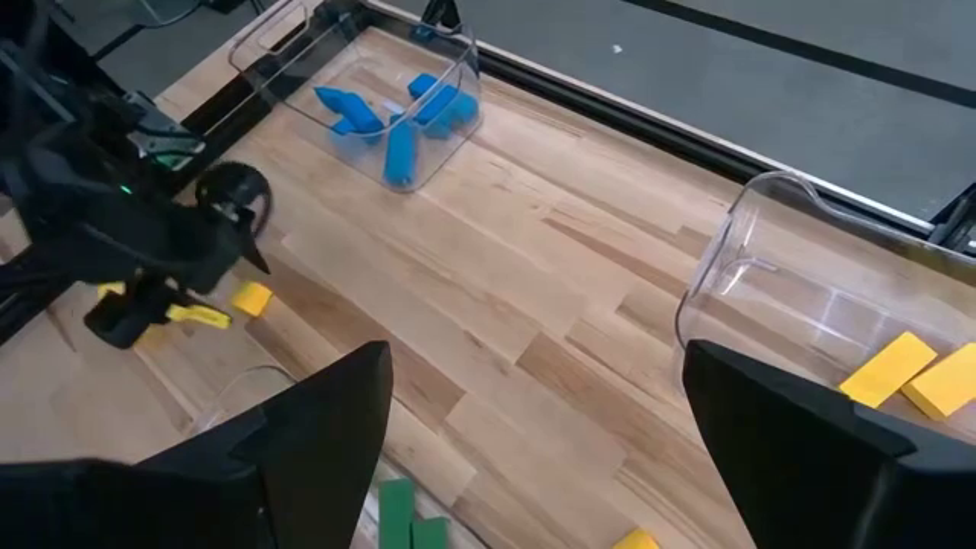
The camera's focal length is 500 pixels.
**How would you describe where the green block at [394, 488] is, relative to the fingers, on all three gripper axes? Tell me briefly.**
9.5 cm left, 24.3 cm down and 21.5 cm forward to get there.

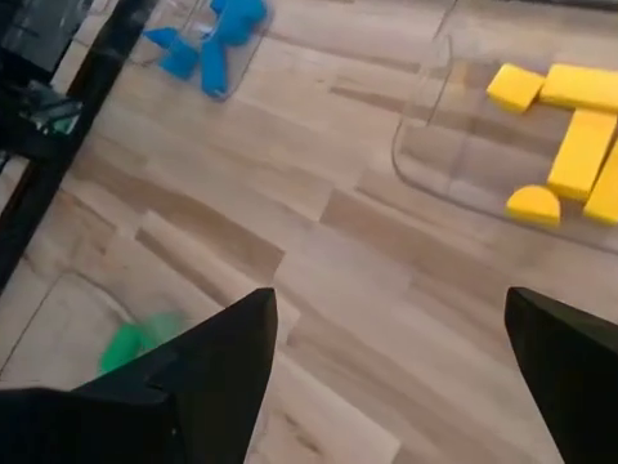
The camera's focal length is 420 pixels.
**How would you describe where the small yellow block at [516, 84] is, relative to the fingers, on all three gripper axes? Tell me briefly.**
12.3 cm right, 4.9 cm up and 28.0 cm forward to get there.

